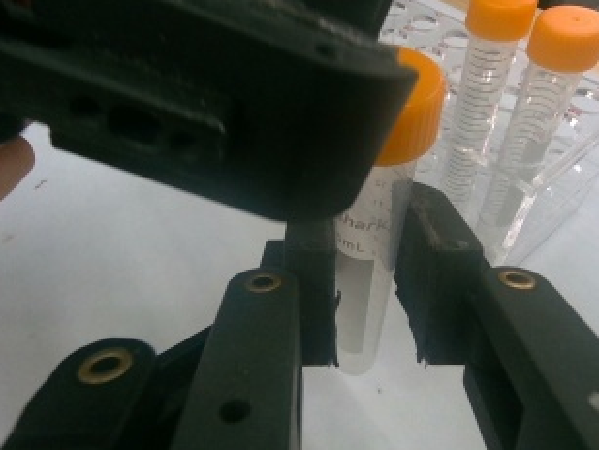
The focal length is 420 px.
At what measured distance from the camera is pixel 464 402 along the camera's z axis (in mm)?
167

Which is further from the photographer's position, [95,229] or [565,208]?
[95,229]

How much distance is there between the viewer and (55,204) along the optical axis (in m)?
0.258

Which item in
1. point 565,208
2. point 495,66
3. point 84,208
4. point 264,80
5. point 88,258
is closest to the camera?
point 264,80

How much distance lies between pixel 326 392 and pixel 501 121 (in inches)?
5.09

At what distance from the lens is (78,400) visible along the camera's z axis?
0.177 feet

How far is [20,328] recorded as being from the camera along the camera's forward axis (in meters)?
0.208

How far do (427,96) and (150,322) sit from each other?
18.3 centimetres

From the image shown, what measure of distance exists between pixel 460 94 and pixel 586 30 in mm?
48

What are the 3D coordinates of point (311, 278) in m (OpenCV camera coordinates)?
(0.002, 0.009, 0.075)

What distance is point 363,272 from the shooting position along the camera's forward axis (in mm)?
89

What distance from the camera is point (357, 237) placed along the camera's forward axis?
81 millimetres

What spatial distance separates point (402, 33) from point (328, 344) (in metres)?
0.191

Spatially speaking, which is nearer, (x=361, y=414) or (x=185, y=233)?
(x=361, y=414)

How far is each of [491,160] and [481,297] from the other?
106mm

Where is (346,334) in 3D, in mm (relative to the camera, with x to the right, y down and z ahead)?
(12, 28, 109)

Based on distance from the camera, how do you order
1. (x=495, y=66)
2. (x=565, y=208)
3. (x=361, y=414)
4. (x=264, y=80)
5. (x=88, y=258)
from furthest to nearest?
(x=88, y=258), (x=565, y=208), (x=361, y=414), (x=495, y=66), (x=264, y=80)

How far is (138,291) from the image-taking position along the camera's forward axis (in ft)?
0.705

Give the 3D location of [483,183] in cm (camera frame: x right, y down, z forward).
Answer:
(7.6, -1.7, 16.9)

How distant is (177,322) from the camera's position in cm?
20.2

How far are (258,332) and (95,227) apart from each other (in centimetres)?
21.3

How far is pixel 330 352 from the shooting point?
0.082 m

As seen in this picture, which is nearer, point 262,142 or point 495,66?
point 262,142
